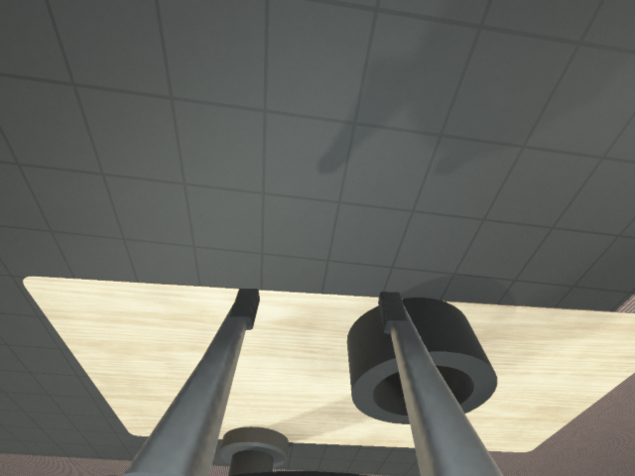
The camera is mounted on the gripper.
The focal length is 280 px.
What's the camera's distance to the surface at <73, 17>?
5 inches.
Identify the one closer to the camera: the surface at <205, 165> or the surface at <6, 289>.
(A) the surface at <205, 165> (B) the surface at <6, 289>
A
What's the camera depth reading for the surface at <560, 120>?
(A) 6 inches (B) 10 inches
A
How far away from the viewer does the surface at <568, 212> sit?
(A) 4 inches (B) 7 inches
B
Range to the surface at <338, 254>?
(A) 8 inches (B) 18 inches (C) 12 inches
A
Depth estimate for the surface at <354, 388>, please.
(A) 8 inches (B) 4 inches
A
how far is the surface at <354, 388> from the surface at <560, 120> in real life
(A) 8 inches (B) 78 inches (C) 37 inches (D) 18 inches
A
